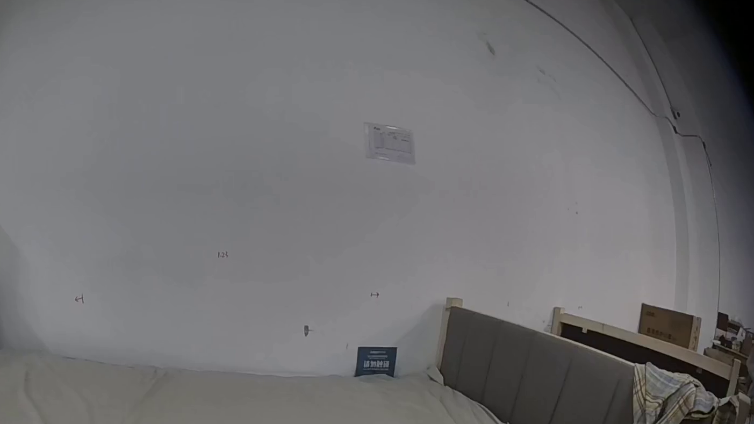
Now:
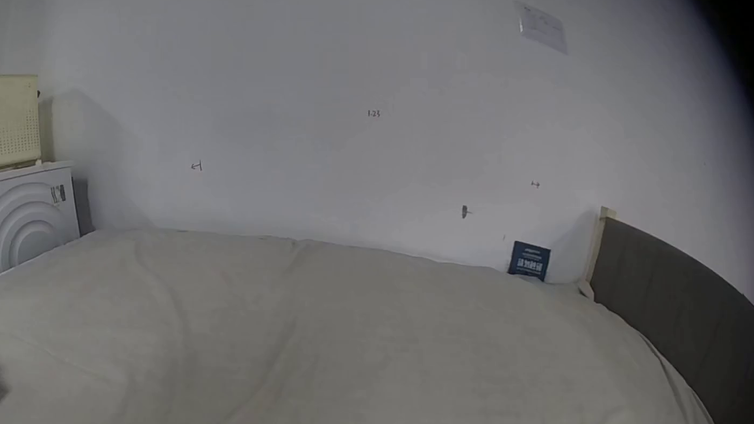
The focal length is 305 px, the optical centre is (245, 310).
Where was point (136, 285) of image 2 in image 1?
[22, 415]
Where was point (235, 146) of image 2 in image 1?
[110, 284]
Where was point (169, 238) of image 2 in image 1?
[54, 366]
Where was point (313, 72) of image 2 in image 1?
[174, 219]
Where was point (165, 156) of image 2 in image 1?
[54, 287]
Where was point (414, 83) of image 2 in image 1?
[258, 223]
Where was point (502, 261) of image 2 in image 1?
[347, 367]
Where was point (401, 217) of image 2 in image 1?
[249, 342]
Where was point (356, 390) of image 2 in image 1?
out of view
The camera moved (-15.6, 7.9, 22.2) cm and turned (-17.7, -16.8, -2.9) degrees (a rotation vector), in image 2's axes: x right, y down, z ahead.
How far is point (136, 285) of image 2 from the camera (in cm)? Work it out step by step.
In image 1: (22, 415)
Lens distortion: too large to triangulate
Estimated depth ≈ 64.7 cm
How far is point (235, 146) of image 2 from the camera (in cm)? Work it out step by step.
In image 1: (110, 284)
Lens distortion: too large to triangulate
Estimated depth ≈ 100.4 cm
